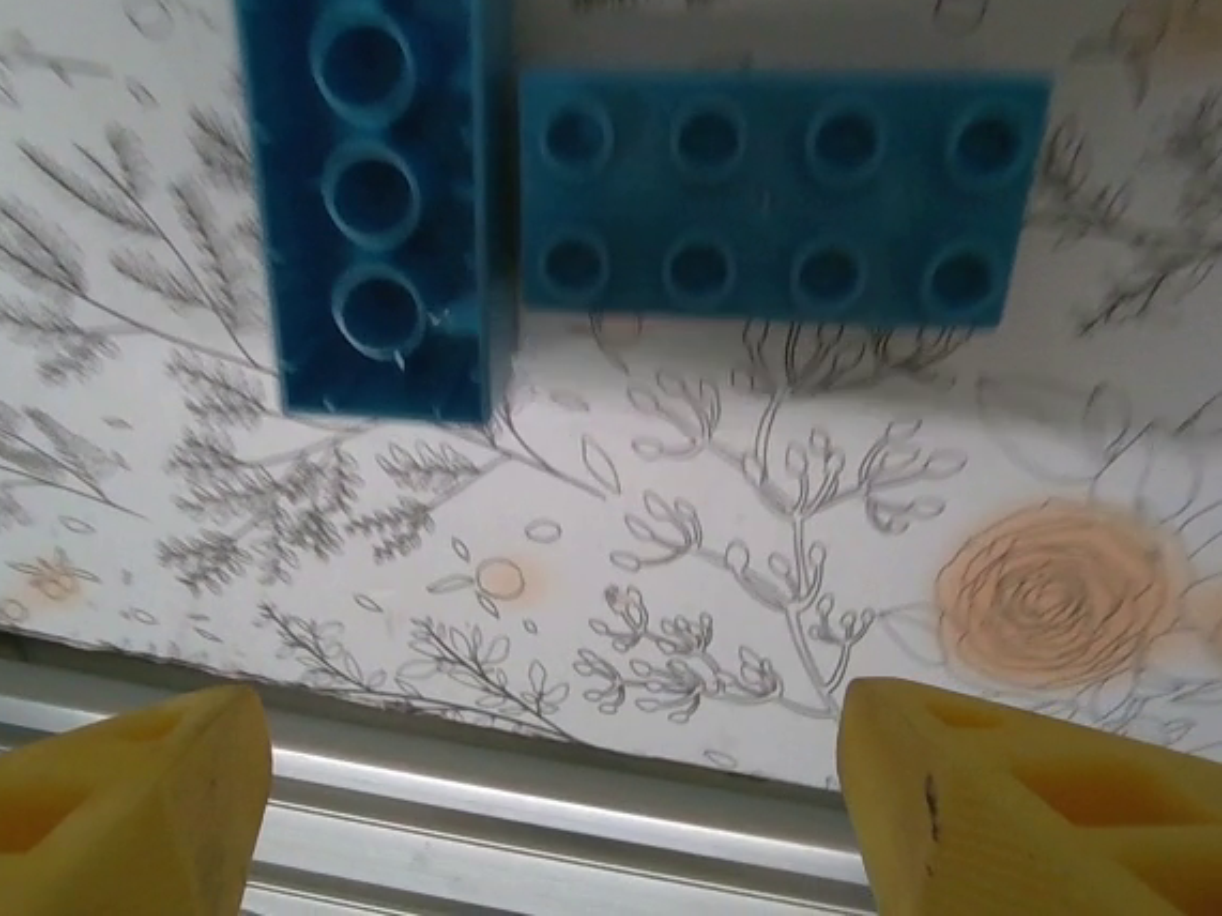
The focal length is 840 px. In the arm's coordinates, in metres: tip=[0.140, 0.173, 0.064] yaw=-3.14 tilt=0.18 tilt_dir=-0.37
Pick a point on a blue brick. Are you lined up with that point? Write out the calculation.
Blue brick: at (373, 22)
Where the gripper would land: (602, 485)
Error right in the image: about -0.027 m
Error up in the image: about 0.073 m
Image right, in the arm's axes = (cos(yaw), sin(yaw)) = (cos(-3.14), sin(-3.14)) = (-1.000, -0.002)
Image up, in the arm's axes = (-sin(yaw), cos(yaw)) = (0.002, -1.000)
Move = error right * image right + error up * image up = -0.027 * (-1.000, -0.002) + 0.073 * (0.002, -1.000) = (0.027, -0.073) m
New position = tip + move = (0.140, 0.173) + (0.027, -0.073) = (0.167, 0.100) m
Distance to move = sqrt(0.027^2 + (-0.073)^2) = 0.078 m
Lined up (within 0.02 m)? 0.078 >= 0.02, so no
